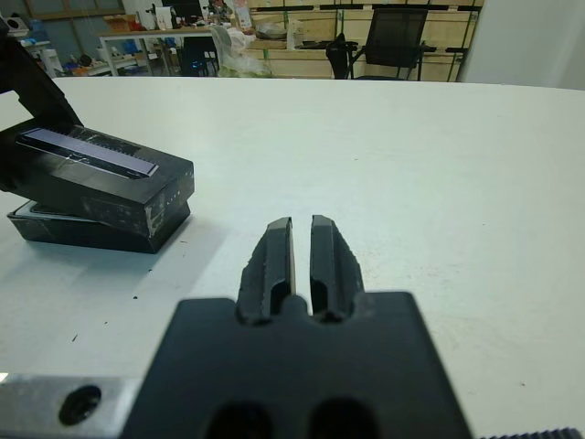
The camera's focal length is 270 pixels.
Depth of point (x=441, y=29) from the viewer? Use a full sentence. The picture puts point (x=441, y=29) at a depth of 2.245m.
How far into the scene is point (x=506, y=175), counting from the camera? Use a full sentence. The distance from the camera to point (x=506, y=175) is 0.251m.
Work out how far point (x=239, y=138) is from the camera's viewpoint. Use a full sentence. The camera sees point (x=239, y=138) at a depth of 0.336m.
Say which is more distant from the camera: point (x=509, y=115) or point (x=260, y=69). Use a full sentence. Between point (x=509, y=115) and point (x=260, y=69), the greater distance from the camera belongs to point (x=260, y=69).
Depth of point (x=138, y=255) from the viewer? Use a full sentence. Along the camera's viewing axis, point (x=138, y=255) is 0.176m out.
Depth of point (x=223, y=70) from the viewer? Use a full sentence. In this image, the depth of point (x=223, y=70) is roughly 2.515m.
